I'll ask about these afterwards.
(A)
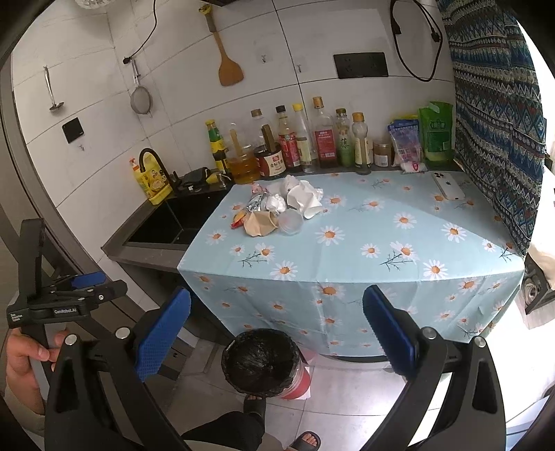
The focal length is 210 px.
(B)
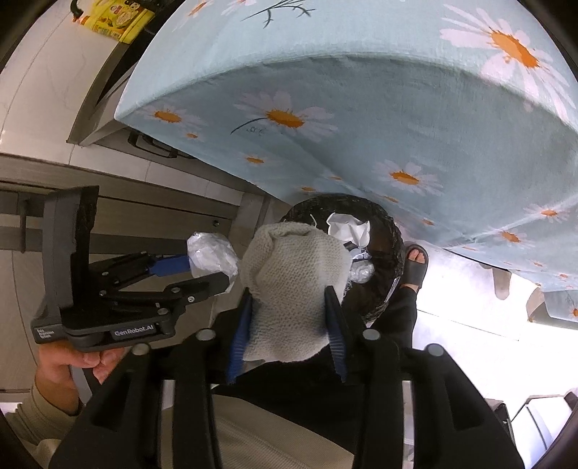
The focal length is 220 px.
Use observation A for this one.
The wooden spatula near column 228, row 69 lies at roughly 601 mm from the camera.
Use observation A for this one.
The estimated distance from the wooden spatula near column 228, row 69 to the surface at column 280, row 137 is 333 mm.
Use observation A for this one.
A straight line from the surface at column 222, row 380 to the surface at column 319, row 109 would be 1418 mm long.
